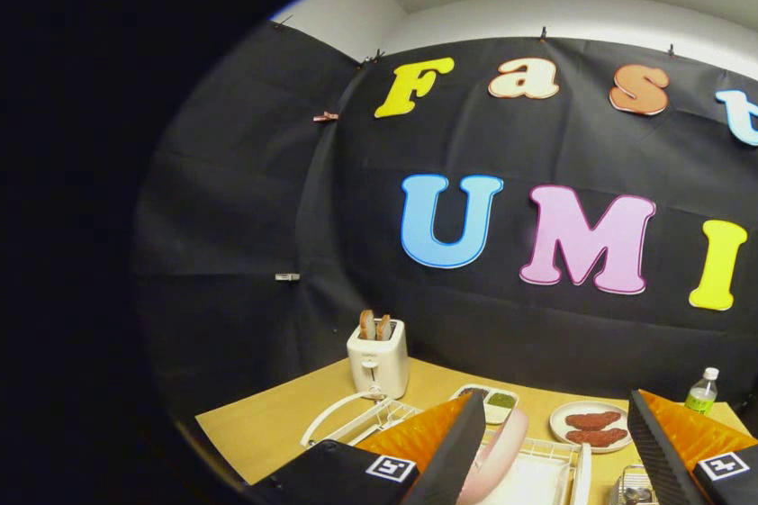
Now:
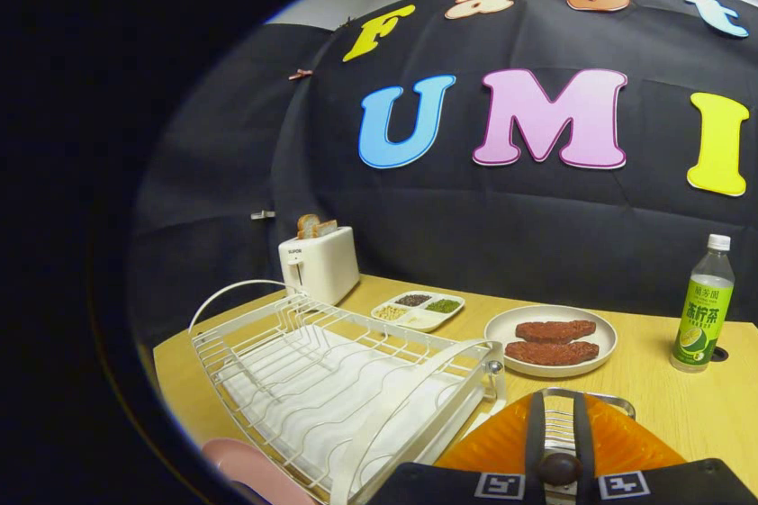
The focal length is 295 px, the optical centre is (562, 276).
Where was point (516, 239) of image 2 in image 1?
[551, 344]
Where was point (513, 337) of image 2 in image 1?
[567, 426]
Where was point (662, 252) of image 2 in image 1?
[662, 354]
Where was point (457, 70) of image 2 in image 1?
[505, 173]
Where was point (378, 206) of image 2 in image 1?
[421, 298]
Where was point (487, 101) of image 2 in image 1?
[534, 218]
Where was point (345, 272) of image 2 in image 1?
[403, 365]
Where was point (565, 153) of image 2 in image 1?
[598, 279]
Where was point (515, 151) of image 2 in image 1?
[557, 274]
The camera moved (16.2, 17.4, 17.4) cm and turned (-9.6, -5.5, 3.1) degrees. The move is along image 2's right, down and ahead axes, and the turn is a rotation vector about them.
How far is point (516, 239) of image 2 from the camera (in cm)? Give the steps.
Match in image 1: (551, 344)
Lens distortion: too large to triangulate
Estimated depth ≈ 66.0 cm
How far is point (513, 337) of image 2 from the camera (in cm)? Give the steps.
Match in image 1: (567, 426)
Lens distortion: too large to triangulate
Estimated depth ≈ 45.9 cm
